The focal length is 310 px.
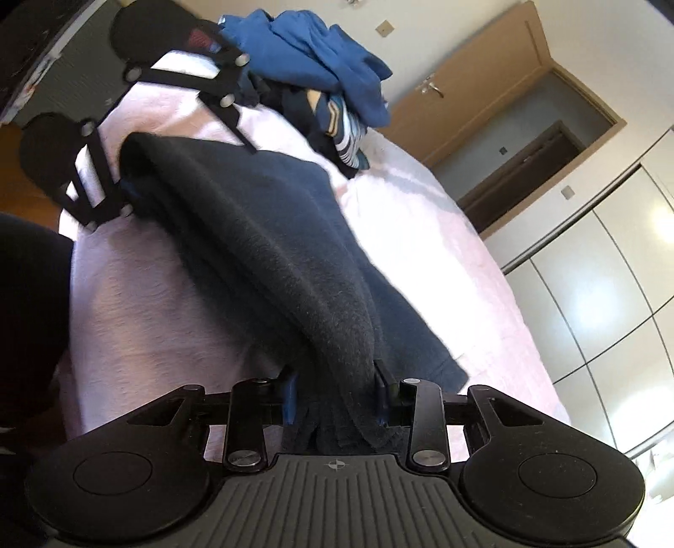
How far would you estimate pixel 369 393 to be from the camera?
0.367 feet

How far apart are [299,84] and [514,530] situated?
574 millimetres

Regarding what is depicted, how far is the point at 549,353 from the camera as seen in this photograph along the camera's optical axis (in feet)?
6.214

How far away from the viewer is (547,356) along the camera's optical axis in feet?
6.219

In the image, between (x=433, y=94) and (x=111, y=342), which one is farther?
(x=433, y=94)

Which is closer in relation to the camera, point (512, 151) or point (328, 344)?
point (328, 344)

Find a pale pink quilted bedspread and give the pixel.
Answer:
[139,295]

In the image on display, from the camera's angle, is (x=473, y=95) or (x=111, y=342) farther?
(x=473, y=95)

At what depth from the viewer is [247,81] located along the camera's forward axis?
1.268 ft

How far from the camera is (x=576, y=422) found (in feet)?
5.178

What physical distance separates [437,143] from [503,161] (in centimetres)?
121.3

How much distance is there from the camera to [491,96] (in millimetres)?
1861

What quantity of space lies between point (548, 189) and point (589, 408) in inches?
65.22

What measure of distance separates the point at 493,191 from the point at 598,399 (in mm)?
2444

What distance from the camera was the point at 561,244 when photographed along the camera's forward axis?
1.918m

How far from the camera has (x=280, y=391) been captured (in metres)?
0.092

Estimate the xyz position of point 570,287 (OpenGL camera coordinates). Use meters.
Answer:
(1.679, 0.045, -1.856)

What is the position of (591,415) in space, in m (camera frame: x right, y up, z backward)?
(1.703, -0.827, -1.503)
